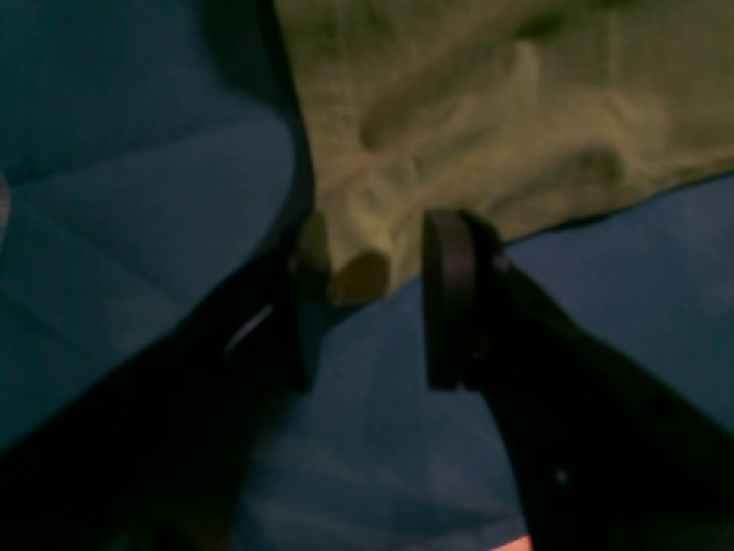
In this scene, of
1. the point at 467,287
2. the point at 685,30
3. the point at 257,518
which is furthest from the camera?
the point at 257,518

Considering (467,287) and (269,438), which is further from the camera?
(269,438)

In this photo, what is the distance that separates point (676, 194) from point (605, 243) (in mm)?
31

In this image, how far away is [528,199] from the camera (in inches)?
5.61

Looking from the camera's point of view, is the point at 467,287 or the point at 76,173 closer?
the point at 467,287

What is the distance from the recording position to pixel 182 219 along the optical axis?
0.154 m

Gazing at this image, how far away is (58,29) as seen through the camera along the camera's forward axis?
0.488 ft

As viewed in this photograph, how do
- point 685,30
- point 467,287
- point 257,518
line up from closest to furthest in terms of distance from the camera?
point 467,287, point 685,30, point 257,518

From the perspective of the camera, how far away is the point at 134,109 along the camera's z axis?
5.92 inches

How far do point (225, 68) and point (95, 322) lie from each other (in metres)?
0.104

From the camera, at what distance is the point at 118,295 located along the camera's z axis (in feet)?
0.519

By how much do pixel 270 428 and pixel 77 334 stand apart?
3.15 inches

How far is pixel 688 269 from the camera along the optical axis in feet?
0.479

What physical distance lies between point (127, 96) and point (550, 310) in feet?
0.511

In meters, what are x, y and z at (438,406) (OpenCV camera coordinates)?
(0.027, 0.050, 0.157)

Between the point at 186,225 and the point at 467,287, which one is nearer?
the point at 467,287

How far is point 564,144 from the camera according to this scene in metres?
0.139

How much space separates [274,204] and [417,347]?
7.4cm

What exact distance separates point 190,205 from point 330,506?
4.96 inches

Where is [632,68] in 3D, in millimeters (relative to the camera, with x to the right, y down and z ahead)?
(91, -71, 138)

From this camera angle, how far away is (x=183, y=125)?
15.0 cm

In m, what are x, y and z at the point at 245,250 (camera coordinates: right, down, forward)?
(-0.044, -0.009, 0.154)

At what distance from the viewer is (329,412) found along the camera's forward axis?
0.159 m
